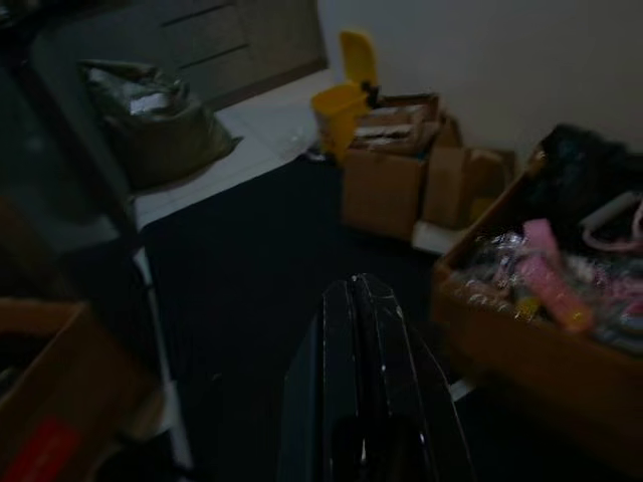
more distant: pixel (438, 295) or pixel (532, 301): Pixel (438, 295)
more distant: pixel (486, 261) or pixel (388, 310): Pixel (486, 261)
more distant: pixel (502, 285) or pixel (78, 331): Pixel (502, 285)
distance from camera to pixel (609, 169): 79 centimetres
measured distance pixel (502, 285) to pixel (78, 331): 62 centimetres
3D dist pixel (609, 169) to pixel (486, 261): 32 centimetres
